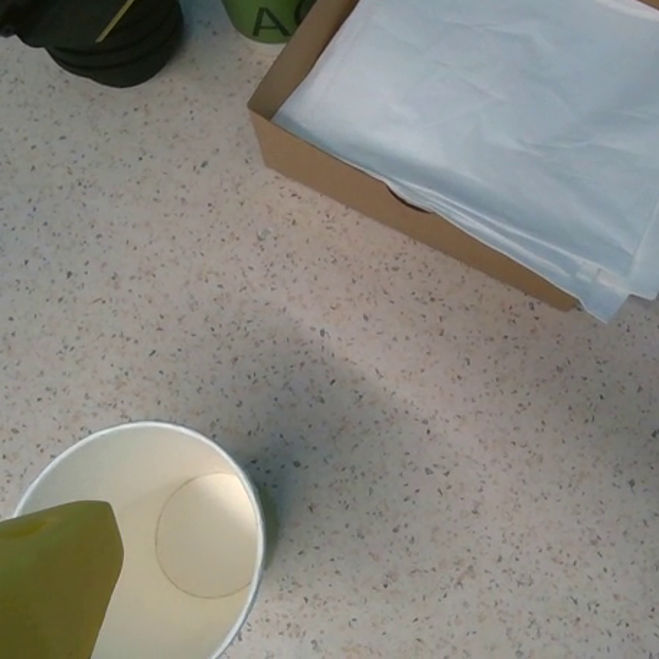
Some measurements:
**Question:** Is the cup seen at (186, 506) beyond where the jaws end up after a 8.1 cm advance along their pointing direction?
**Answer:** yes

**Question:** Relative to my gripper, is the cup seen at (186, 506) on the left or the right?
**Answer:** left

